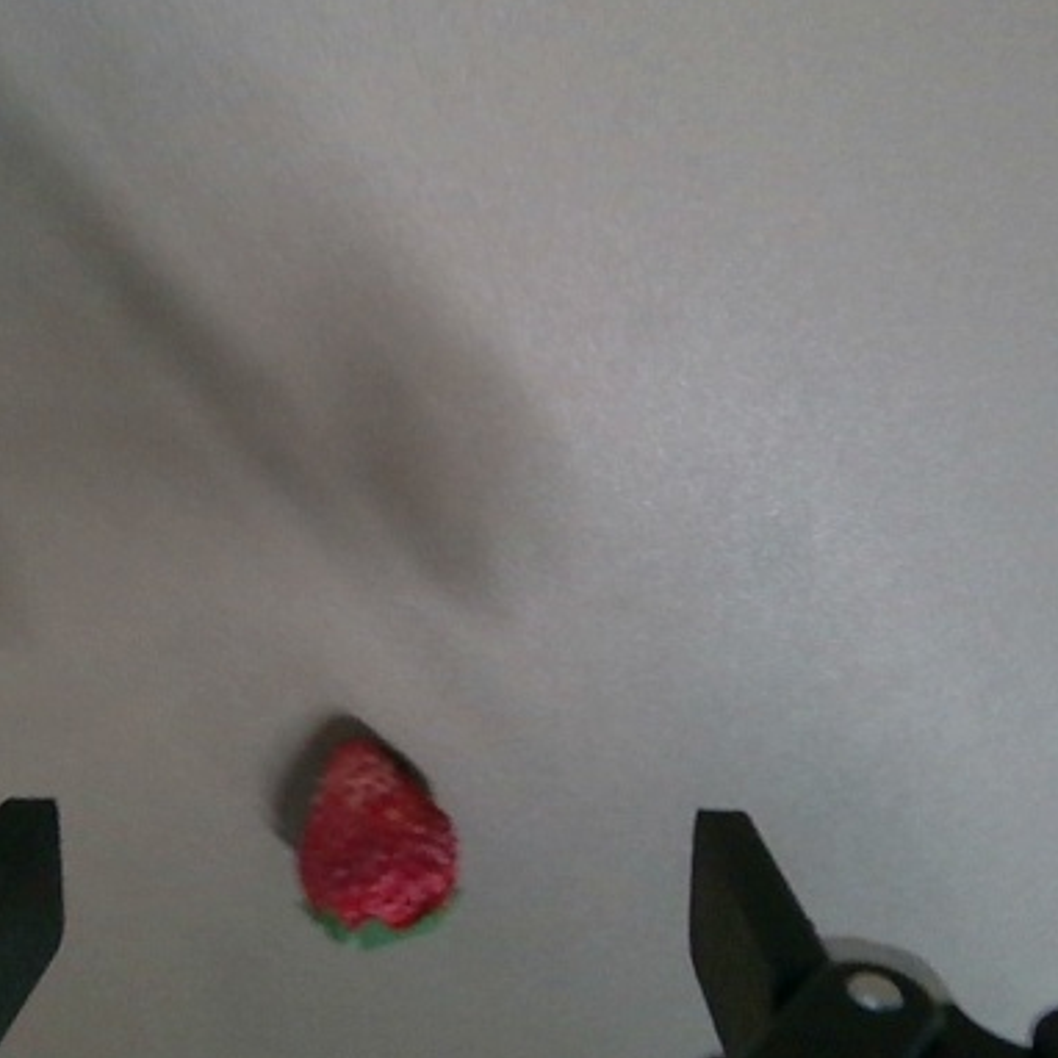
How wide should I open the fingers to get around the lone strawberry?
3.0 centimeters
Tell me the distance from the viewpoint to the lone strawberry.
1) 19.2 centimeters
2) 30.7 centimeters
1
